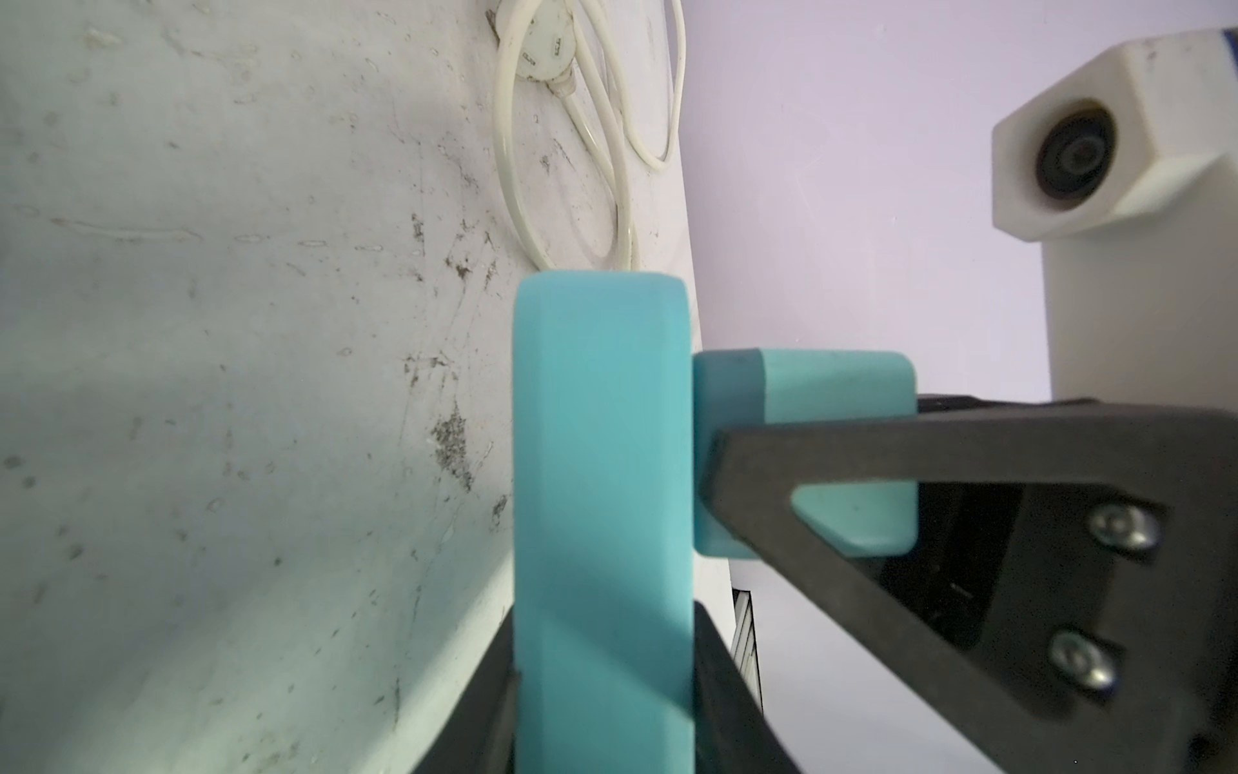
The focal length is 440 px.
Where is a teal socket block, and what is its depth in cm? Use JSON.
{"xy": [603, 436], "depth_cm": 7.1}
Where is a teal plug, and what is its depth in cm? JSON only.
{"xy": [837, 395], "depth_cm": 8.7}
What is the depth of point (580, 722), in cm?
7.1
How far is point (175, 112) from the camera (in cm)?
9.4
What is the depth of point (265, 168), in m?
0.11
